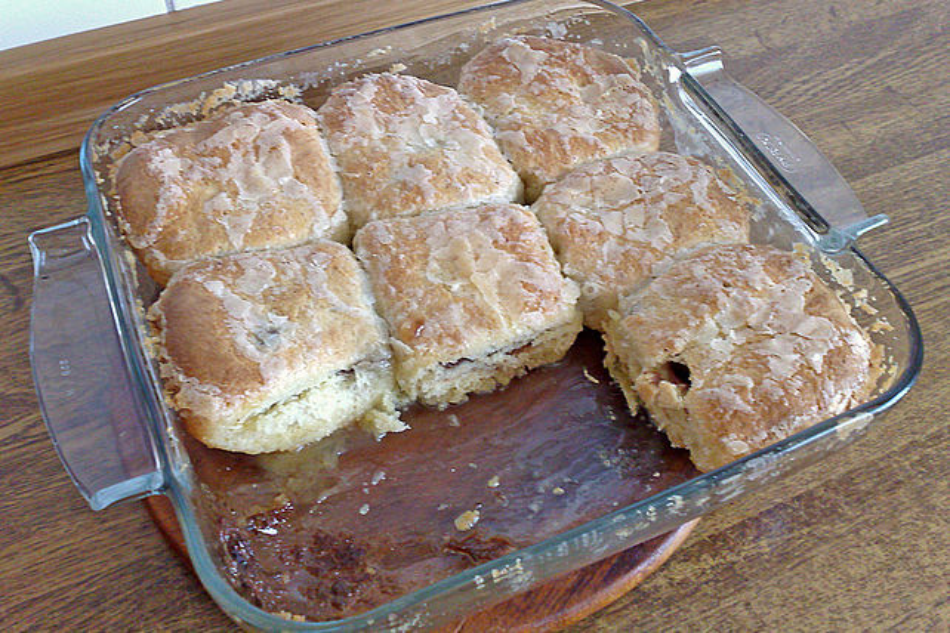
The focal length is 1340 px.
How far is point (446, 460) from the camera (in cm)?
43.8
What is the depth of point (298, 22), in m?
0.547
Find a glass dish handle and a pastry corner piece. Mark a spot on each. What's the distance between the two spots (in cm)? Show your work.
Glass dish handle: at (88, 371), depth ≈ 42.3 cm
Pastry corner piece: at (739, 351), depth ≈ 43.8 cm
Offset across the image ≈ 20.9 cm
Depth offset = 43.8 − 42.3 = 1.5 cm
Total distance = √(offset across the image² + depth offset²) = √(20.9² + 1.5²) = 21.0 cm
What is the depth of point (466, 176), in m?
0.479
